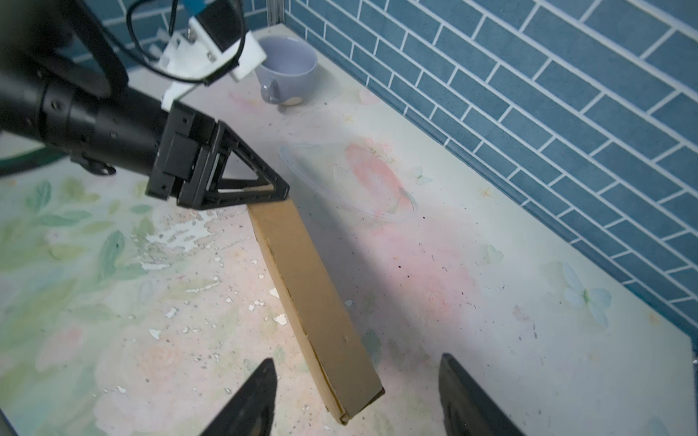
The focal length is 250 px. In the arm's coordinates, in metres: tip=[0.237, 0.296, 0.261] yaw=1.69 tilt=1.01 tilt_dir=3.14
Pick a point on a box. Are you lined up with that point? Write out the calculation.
Box: pixel (343, 371)
Spot straight below the gripper: (325, 376)
Error right in the picture: about 0.013 m
Error up in the picture: about 0.004 m
Picture right, in the arm's axes = (cos(yaw), sin(yaw)) = (cos(1.69), sin(1.69)) = (-0.119, 0.993)
Picture up, in the arm's axes = (-sin(yaw), cos(yaw)) = (-0.993, -0.119)
Move = error right * picture right + error up * picture up = 0.013 * (-0.119, 0.993) + 0.004 * (-0.993, -0.119) = (-0.006, 0.012) m
Goal = tip + move = (0.237, 0.296) + (-0.006, 0.012) = (0.231, 0.308) m
Length of the move = sqrt((-0.006)^2 + 0.012^2) = 0.013 m
Lined up (within 0.02 m)? 0.013 < 0.02, so yes
